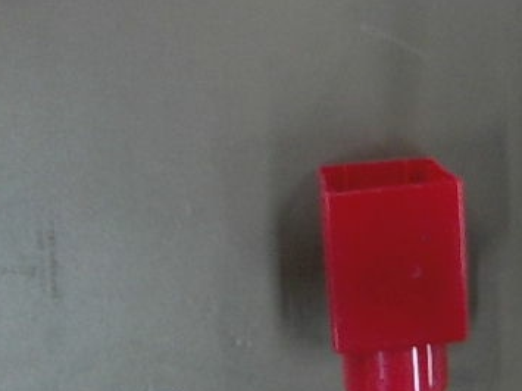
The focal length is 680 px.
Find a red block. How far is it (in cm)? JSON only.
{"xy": [393, 213], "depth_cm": 14.7}
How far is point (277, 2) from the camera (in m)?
0.170
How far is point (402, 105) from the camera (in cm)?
17.6
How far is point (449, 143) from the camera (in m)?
0.179
